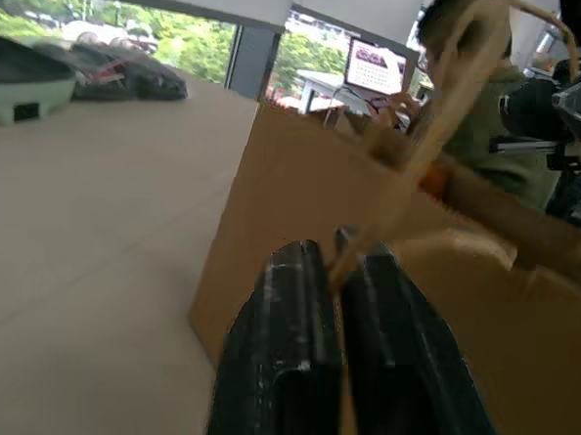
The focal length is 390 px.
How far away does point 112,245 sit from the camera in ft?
0.904

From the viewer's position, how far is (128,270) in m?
0.259

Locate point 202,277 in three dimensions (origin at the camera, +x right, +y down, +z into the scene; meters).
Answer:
(-0.051, 0.035, 0.224)

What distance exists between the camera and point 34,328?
198 millimetres

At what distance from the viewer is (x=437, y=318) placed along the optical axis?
0.066 meters

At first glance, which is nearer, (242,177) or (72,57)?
(242,177)

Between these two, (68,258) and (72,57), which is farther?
(72,57)

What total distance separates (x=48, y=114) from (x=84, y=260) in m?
0.278

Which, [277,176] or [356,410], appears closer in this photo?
[356,410]

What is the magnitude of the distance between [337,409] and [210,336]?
17.0cm

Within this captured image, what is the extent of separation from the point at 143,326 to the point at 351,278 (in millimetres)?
186

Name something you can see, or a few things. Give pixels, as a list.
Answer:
- cord [402, 199]

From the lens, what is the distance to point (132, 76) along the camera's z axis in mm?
540

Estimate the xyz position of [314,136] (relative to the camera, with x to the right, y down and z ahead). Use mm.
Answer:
(10, -33, 158)

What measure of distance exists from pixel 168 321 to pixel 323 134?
15.1 cm

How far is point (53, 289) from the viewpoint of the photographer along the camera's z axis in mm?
224

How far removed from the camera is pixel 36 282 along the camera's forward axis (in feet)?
0.738

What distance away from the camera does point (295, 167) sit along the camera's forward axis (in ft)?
0.542
